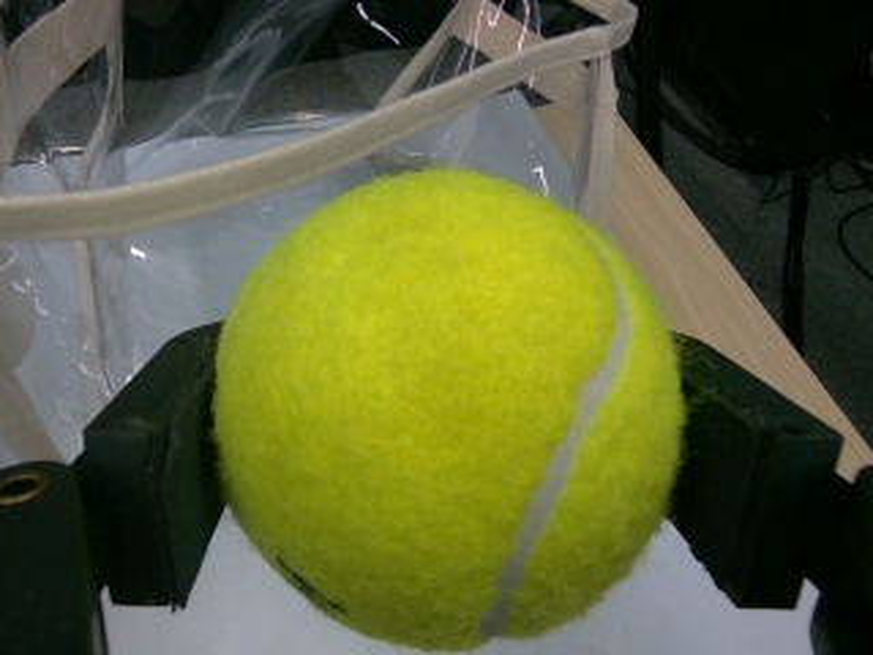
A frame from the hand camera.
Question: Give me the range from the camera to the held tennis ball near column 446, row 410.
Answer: It's about 4.9 centimetres away.

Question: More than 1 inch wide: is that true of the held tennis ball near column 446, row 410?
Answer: yes

